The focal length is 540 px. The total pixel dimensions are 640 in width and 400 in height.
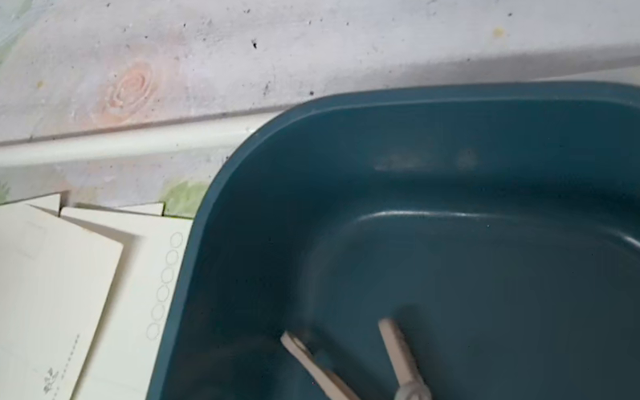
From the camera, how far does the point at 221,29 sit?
0.305 metres

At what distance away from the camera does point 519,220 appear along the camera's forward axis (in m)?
0.202

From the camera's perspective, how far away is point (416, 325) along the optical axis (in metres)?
0.207

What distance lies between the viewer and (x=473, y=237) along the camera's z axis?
207 mm

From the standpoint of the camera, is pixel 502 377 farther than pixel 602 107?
Yes

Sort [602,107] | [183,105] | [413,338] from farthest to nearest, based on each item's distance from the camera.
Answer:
[183,105]
[413,338]
[602,107]

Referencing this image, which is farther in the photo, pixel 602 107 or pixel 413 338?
pixel 413 338

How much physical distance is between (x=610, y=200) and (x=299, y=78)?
15.1 cm

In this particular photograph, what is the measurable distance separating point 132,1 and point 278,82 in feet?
0.473

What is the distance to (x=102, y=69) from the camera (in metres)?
0.337

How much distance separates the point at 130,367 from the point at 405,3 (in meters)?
0.208

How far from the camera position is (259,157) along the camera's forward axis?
186mm

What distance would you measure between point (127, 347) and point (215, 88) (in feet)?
0.428

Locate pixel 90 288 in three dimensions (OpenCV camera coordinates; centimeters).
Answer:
(-11.9, 4.1, 27.8)

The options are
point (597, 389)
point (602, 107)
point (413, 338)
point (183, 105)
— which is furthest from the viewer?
point (183, 105)

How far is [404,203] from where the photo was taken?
218mm

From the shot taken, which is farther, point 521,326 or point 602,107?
point 521,326

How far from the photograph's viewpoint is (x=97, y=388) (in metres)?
0.261

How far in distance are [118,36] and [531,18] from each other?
253mm

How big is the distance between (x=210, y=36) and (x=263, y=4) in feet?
0.119

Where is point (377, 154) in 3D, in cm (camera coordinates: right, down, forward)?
(2.0, -1.6, 19.4)

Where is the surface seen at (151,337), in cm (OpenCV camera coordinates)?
(-8.0, 5.9, 25.8)

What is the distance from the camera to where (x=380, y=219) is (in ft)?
0.734
